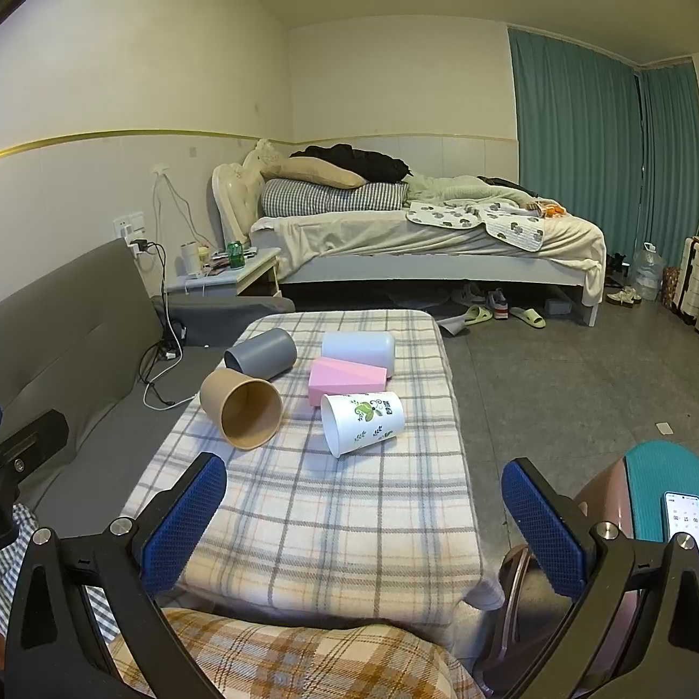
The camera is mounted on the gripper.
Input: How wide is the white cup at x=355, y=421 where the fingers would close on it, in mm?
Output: 58 mm
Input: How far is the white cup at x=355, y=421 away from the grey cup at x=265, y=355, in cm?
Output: 21.2 cm
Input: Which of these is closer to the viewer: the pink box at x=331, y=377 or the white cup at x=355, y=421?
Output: the white cup
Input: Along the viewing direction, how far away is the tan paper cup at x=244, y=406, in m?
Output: 0.448 m
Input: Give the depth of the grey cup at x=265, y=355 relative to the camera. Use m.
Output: 0.486 m
